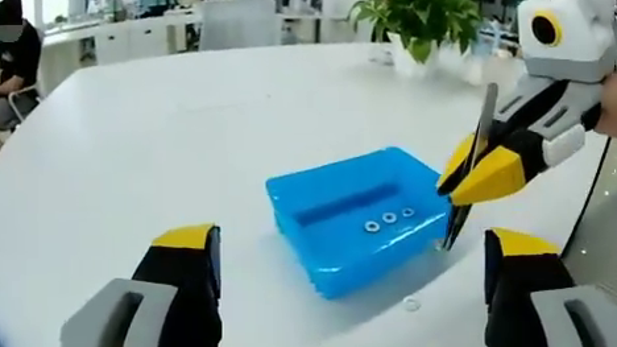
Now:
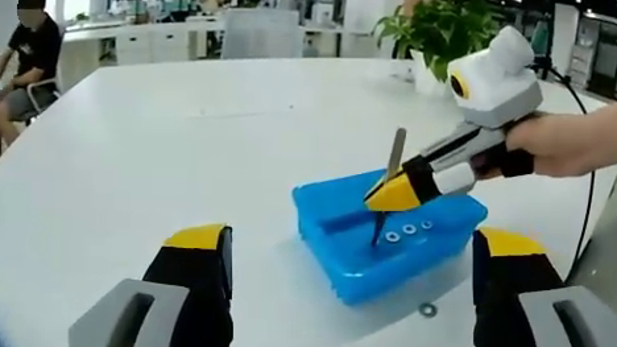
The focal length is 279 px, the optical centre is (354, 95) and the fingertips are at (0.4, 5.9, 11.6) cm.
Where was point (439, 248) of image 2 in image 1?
[421, 237]
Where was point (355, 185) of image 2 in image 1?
[330, 174]
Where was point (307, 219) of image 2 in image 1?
[283, 212]
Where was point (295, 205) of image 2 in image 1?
[270, 198]
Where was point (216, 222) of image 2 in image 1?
[204, 221]
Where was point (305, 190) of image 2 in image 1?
[279, 182]
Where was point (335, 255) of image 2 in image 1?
[311, 248]
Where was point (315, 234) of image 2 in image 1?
[292, 227]
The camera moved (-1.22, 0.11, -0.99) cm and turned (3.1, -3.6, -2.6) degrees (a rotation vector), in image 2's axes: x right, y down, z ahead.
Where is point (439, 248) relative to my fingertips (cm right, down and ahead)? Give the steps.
In image 1: (421, 237)
Lens distortion: too large to triangulate
Depth ≈ 22.3 cm
Right of the camera ≈ 7.9 cm
Down from the camera ≈ 14.2 cm
Offset = (right, down, depth) - fingertips = (7.9, 14.2, 22.3) - (0.4, 5.9, 11.6) = (7.5, 8.3, 10.7) cm
Would the fingertips close on that exact spot? no
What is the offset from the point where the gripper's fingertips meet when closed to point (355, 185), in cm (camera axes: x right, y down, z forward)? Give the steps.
In image 1: (330, 174)
Lens distortion: small
Without the rotation = (330, 174) rotated by (-3.1, 3.6, 2.6) degrees = (343, 189)
Disparity in x = 343 - 355 = -12 px
Pixels from centre = 343 - 354 = -11 px
Depth = (focal length × move right - pixels from centre × move ahead) / disparity = (279 × (-1.22) - (-11) × (-0.99)) / (-12) = (-340.38 - 10.89) / (-12) = -351.27 / (-12) = 29.3 cm
Right of the camera ≈ 0.1 cm
Down from the camera ≈ 9.7 cm
Offset = (right, down, depth) - fingertips = (0.1, 9.7, 29.3) - (0.4, 5.9, 11.6) = (-0.3, 3.8, 17.7) cm
Would the fingertips close on that exact spot? no
